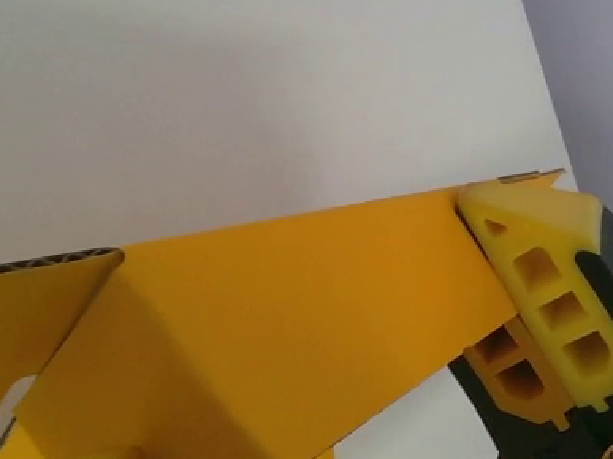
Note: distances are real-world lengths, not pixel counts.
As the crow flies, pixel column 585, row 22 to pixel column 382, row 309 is 59 centimeters.
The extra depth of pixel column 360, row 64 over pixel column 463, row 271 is 24 centimeters.
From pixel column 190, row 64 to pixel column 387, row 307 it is 22 centimeters.
